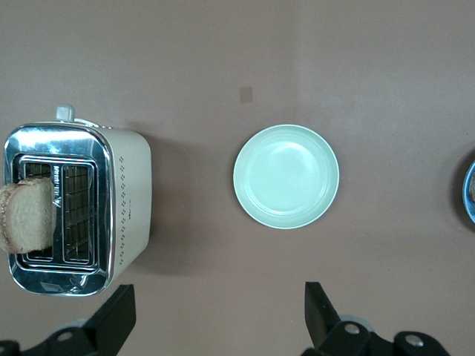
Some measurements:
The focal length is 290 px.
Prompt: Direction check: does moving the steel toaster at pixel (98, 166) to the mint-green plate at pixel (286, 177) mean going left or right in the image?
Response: right

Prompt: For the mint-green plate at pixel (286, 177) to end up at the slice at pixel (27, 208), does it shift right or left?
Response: left

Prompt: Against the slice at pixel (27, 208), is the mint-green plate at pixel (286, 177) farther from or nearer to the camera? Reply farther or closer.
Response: farther

